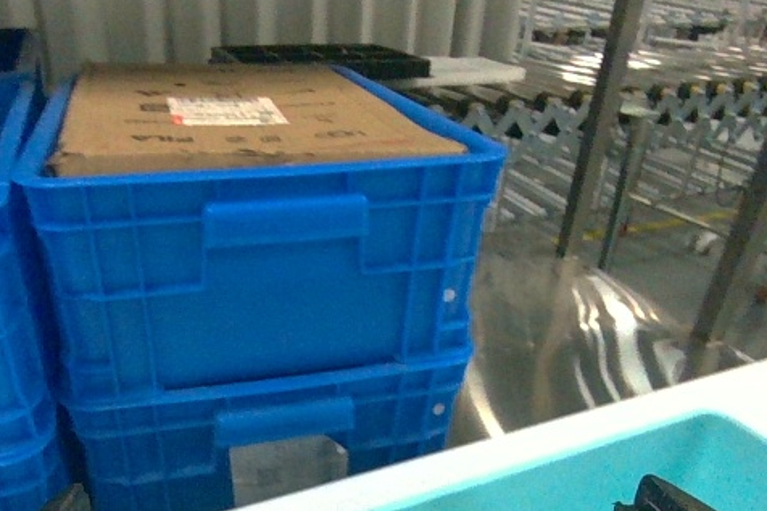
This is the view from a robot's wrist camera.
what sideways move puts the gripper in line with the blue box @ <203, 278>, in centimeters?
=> 7 cm left
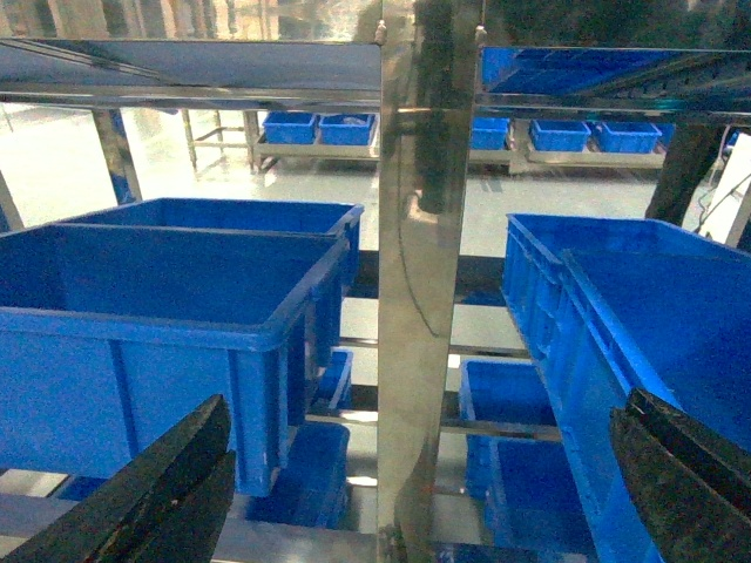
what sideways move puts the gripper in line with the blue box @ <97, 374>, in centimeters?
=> 25 cm left
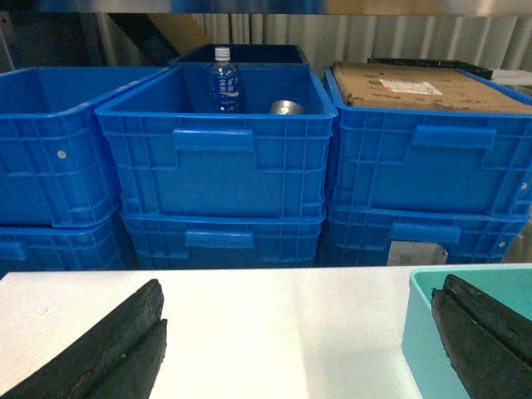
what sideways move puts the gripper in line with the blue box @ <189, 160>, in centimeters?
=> 12 cm left
